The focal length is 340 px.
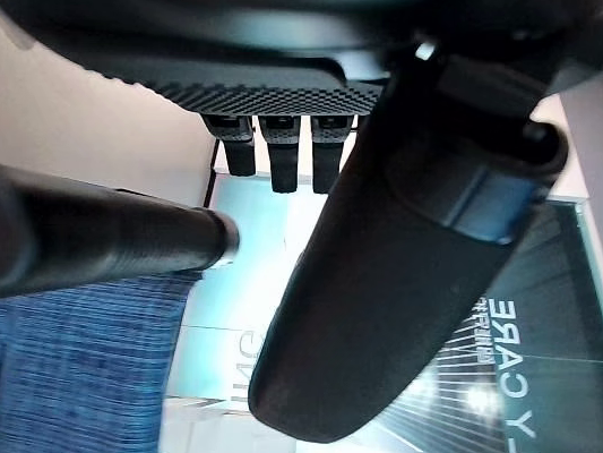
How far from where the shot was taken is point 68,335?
0.748ft

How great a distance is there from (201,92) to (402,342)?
6.5cm

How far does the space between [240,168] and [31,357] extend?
0.193 m

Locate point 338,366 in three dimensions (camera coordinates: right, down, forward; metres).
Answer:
(0.008, 0.029, 0.070)

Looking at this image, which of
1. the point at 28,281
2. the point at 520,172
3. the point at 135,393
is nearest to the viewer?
the point at 520,172

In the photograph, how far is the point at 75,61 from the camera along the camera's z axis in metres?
0.056

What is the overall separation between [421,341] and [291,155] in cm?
12.2

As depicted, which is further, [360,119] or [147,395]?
[147,395]

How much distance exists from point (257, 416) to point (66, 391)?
207 millimetres

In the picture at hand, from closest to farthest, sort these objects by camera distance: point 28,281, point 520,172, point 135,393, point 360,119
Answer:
1. point 520,172
2. point 28,281
3. point 360,119
4. point 135,393

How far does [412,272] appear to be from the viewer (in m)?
0.061

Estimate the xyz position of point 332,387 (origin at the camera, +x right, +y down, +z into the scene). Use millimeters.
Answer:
(6, 34, 72)

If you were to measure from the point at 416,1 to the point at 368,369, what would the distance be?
2.49 inches

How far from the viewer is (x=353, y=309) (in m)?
0.066

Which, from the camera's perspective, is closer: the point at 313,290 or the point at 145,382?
the point at 313,290

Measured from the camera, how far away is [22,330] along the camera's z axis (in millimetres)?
231

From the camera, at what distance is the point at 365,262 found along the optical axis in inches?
2.46

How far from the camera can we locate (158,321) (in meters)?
0.226

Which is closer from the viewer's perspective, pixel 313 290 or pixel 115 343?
pixel 313 290

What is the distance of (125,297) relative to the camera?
22.8 cm

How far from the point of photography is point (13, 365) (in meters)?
0.227

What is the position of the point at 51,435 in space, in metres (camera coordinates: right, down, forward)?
(-0.157, 0.131, 0.217)
